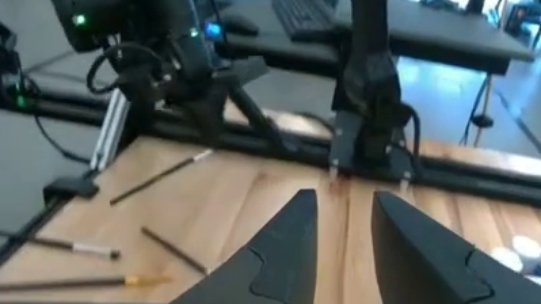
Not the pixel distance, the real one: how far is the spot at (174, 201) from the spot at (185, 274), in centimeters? 13.0 centimetres
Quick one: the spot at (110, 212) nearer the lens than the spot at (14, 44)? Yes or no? yes
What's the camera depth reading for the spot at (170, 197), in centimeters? 57.3 centimetres
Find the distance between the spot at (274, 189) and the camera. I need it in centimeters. 61.2 centimetres
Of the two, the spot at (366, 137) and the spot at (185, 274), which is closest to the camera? the spot at (185, 274)
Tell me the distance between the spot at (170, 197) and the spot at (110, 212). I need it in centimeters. 7.3 centimetres
